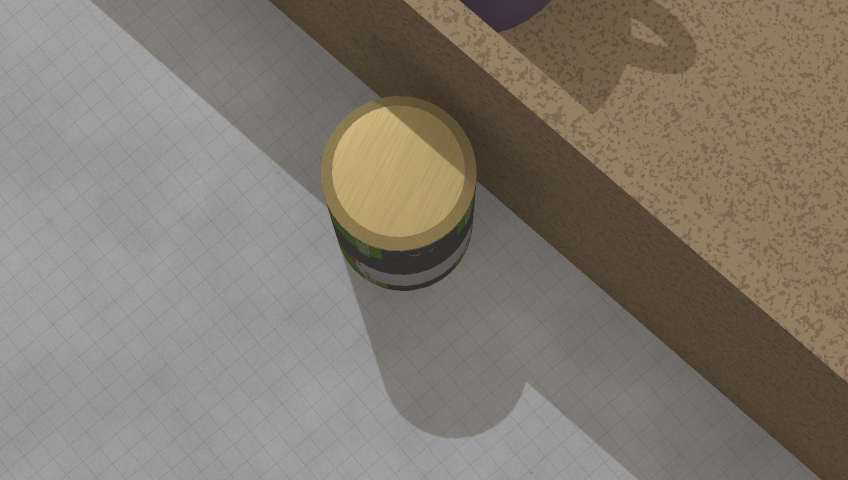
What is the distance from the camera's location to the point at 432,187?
87.7 cm

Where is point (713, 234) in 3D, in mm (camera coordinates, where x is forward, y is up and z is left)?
(787, 2, -88)

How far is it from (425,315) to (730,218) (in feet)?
0.41

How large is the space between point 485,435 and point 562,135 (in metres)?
0.23

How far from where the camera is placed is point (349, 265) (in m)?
1.01

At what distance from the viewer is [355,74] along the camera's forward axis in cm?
101.5

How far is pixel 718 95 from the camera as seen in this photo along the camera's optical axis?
39.89 inches

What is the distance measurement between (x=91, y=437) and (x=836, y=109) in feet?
1.04

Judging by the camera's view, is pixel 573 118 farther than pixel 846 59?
No

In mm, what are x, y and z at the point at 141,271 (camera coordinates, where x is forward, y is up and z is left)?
(1009, -12, 110)

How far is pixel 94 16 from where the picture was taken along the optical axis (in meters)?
1.02

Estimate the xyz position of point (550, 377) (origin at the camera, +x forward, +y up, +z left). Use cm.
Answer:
(100.2, -5.3, -4.9)

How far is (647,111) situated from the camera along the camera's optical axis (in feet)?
3.32

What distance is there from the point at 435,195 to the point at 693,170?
0.17 meters

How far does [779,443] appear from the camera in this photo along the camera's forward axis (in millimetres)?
999

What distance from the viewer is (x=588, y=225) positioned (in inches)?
35.37

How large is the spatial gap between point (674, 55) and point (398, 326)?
151mm

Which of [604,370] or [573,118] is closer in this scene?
[573,118]

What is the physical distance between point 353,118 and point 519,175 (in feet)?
0.23

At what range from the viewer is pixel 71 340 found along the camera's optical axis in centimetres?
100.5
